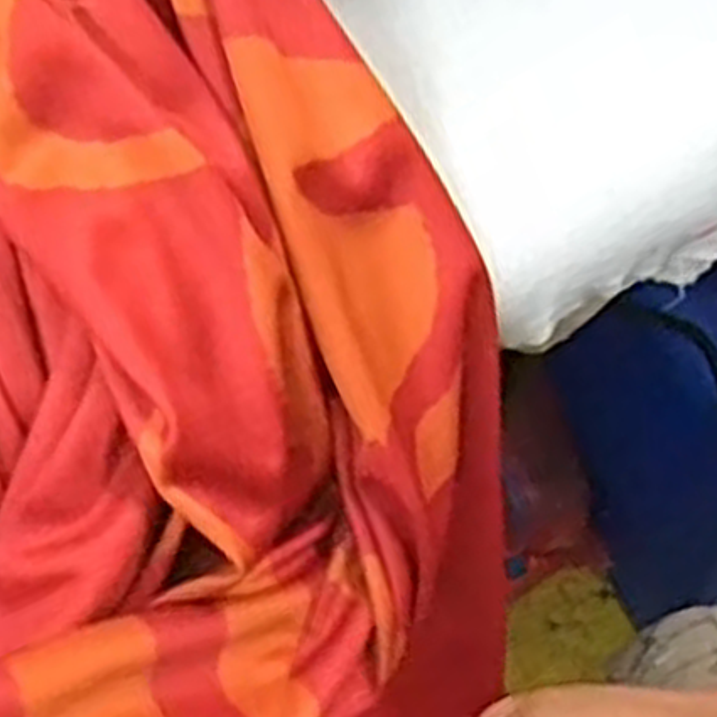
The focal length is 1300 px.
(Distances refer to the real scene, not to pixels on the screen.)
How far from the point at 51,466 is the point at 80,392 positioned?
1.9 centimetres

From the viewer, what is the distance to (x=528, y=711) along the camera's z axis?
0.696 ft

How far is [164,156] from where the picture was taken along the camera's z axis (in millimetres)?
307

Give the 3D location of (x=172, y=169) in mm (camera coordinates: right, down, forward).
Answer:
(-43, -44, 307)

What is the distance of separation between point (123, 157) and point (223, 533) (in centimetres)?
9.1

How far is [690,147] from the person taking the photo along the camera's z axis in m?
0.384

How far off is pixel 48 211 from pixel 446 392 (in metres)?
0.119

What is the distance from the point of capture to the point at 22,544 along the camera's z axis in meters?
0.308

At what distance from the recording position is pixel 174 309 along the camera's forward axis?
1.015ft

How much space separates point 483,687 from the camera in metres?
0.444

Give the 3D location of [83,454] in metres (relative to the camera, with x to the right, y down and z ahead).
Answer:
(-0.065, 0.023, 0.310)

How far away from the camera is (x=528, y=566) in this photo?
3.255 feet

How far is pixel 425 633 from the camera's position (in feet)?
1.398

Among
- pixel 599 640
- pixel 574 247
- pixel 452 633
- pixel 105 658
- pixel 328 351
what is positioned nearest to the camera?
pixel 105 658

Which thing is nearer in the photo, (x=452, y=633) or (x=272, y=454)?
(x=272, y=454)

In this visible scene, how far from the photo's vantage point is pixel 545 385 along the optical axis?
37.04 inches

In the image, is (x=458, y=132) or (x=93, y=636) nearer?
(x=93, y=636)

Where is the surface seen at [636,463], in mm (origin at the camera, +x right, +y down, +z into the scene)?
(198, 75, 918)

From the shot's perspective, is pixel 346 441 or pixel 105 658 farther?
pixel 346 441

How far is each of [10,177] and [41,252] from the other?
19 millimetres

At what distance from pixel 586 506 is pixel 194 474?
71.0 centimetres

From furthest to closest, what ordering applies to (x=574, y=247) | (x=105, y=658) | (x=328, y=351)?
(x=574, y=247), (x=328, y=351), (x=105, y=658)

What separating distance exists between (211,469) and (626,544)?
0.744 m
